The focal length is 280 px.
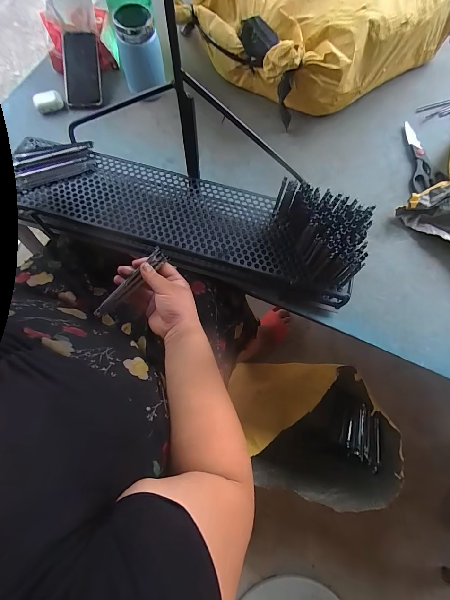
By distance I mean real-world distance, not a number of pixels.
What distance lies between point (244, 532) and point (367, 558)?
2.567 ft

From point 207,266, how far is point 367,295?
294 millimetres

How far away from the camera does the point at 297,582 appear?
29.03 inches

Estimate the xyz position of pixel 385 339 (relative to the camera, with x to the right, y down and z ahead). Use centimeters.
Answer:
(27.9, 6.9, 48.0)

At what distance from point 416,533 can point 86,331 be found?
1040mm

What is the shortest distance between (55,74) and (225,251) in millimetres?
590

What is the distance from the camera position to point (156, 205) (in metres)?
0.453

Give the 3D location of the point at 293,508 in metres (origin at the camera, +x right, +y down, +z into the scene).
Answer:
(0.200, 0.605, 0.803)

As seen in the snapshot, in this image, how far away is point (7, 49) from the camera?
3.967 ft

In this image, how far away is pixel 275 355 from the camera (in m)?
0.877

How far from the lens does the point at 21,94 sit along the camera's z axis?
57.4 cm

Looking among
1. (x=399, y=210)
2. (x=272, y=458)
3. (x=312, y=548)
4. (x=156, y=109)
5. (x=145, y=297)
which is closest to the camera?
(x=145, y=297)

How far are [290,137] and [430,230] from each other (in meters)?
0.347

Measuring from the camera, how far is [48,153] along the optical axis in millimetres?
476

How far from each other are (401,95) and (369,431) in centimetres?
82.1

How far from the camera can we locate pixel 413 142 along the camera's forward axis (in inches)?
24.02

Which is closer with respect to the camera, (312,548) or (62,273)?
(62,273)

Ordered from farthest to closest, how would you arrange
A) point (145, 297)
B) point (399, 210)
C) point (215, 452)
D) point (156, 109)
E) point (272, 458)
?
point (272, 458), point (156, 109), point (399, 210), point (145, 297), point (215, 452)

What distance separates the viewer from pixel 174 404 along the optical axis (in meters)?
0.356

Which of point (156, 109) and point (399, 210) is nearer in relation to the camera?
point (399, 210)

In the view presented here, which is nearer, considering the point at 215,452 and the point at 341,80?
the point at 215,452

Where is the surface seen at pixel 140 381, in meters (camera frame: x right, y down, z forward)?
(-0.111, 0.108, 0.364)

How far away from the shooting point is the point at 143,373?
0.377 meters
